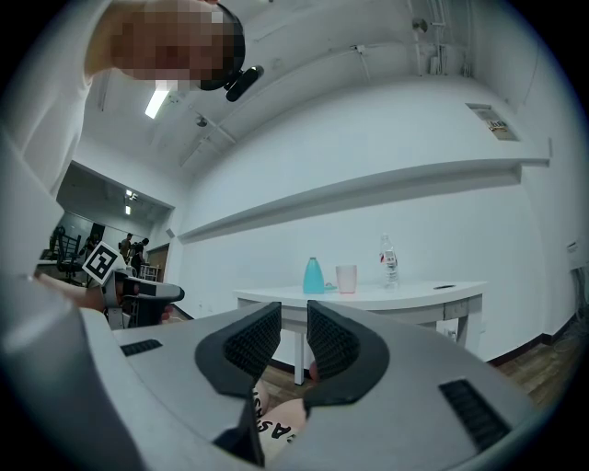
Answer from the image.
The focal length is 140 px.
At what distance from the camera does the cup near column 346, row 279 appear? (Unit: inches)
17.8 inches.
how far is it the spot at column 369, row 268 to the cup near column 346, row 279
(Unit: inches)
I'd say 20.7 inches.
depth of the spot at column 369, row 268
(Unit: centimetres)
That's 85.4 centimetres.
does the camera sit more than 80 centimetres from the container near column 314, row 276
no
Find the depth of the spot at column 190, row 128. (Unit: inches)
About 79.3 inches.
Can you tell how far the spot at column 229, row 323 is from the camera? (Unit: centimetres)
It's roughly 6.6 centimetres from the lens.
